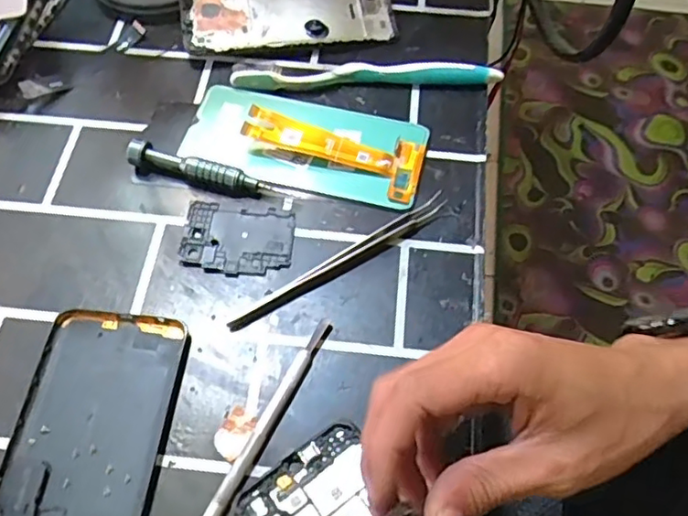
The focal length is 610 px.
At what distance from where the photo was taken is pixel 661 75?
1529 millimetres

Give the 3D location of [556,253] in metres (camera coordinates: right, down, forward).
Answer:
(0.455, -0.009, 1.298)

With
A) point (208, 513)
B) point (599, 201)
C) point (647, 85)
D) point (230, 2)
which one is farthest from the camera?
point (647, 85)

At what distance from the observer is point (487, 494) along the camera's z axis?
0.226 metres

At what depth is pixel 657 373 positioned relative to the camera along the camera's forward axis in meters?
0.248

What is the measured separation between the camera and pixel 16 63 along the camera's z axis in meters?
0.423

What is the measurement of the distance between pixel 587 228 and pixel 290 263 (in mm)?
1116

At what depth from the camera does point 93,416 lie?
12.50 inches

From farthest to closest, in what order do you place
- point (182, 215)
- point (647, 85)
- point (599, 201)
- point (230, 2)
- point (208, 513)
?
1. point (647, 85)
2. point (599, 201)
3. point (230, 2)
4. point (182, 215)
5. point (208, 513)

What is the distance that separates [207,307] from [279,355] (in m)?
0.051

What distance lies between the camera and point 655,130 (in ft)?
4.776

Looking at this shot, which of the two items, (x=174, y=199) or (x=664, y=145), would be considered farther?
(x=664, y=145)

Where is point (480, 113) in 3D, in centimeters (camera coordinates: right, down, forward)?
(9.5, -10.0, 42.2)

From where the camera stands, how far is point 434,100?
1.422ft

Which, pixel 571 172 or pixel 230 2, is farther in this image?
pixel 571 172

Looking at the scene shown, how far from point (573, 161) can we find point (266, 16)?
3.688 feet

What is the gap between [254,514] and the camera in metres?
0.292

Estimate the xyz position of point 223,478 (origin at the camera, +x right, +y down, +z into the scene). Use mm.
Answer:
(-60, 110, 305)

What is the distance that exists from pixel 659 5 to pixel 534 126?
0.535 meters

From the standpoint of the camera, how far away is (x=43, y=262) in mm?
364

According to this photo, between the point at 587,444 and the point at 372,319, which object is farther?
the point at 372,319

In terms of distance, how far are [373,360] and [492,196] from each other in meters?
1.075

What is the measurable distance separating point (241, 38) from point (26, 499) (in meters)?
0.321
